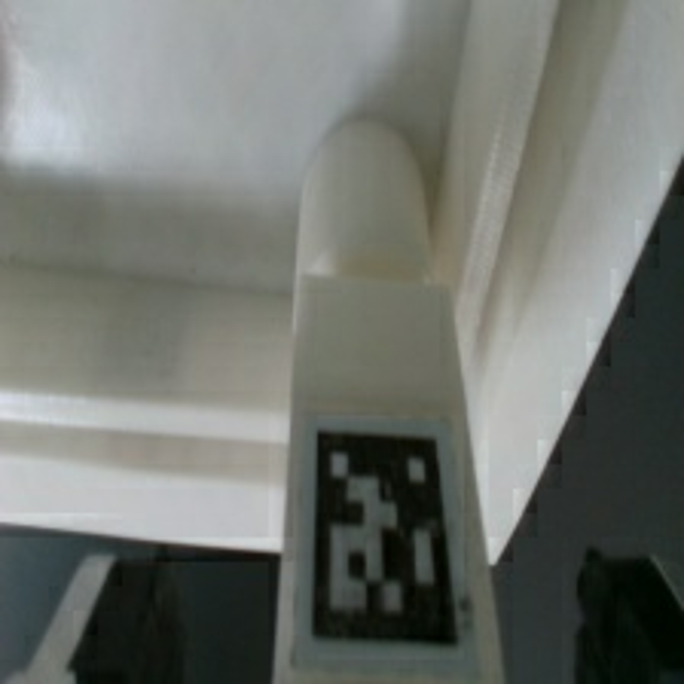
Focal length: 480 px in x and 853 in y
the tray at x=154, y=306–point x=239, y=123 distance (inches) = 1.6
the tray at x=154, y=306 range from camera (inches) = 5.3
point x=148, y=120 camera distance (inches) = 4.7
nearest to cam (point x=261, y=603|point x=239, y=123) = point x=239, y=123
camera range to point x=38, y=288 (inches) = 5.2
